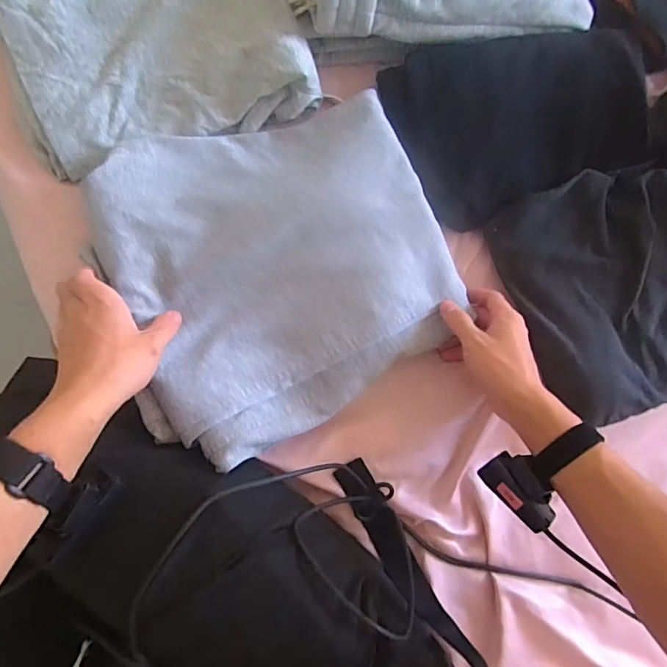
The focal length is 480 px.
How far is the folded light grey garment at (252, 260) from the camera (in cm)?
46.4
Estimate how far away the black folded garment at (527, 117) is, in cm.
52.7
